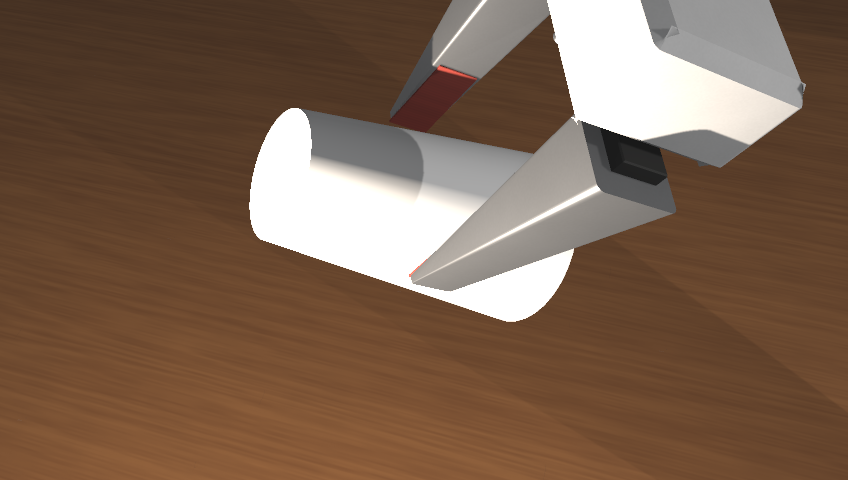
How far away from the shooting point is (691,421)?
0.806 metres

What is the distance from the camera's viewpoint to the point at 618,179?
30.7cm

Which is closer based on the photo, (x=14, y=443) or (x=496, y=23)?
(x=496, y=23)

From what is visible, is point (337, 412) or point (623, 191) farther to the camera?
point (337, 412)

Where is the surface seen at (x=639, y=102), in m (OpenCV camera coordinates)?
(0.059, -0.038, 0.289)

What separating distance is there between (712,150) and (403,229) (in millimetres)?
121

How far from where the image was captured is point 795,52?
1.216 m

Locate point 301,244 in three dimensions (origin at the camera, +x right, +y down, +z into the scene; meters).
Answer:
(-0.045, 0.002, 0.384)

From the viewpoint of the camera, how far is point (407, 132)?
403 mm

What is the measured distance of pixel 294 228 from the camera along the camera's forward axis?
375mm

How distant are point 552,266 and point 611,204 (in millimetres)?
109

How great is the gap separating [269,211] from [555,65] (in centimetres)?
86.4

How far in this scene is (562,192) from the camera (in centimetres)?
31.4

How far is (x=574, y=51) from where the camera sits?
0.299 m

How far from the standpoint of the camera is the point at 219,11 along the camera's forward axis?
132.3cm

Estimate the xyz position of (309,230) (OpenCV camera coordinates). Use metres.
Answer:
(-0.041, -0.003, 0.377)

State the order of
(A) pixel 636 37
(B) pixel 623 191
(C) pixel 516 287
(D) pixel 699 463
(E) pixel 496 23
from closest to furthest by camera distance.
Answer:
(A) pixel 636 37, (B) pixel 623 191, (E) pixel 496 23, (C) pixel 516 287, (D) pixel 699 463

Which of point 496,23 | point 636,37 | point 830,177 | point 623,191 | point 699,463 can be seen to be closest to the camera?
point 636,37

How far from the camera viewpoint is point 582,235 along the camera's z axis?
13.16 inches

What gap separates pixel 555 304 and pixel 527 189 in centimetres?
58.6

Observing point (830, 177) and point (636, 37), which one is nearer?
point (636, 37)

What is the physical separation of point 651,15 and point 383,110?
87.7cm

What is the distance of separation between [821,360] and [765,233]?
0.160m
